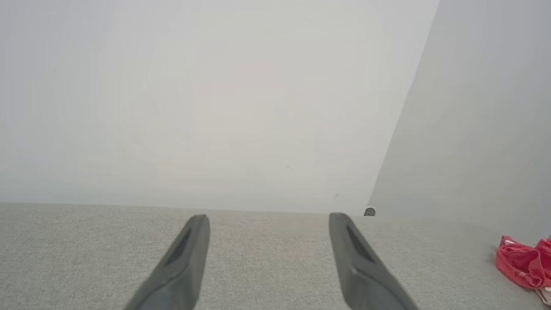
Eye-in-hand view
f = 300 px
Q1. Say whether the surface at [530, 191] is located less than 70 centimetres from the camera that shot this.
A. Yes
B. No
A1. B

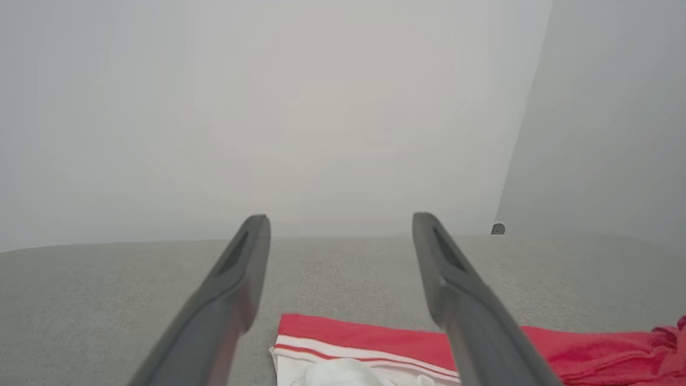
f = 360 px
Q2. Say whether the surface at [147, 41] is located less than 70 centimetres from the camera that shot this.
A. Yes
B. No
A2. A

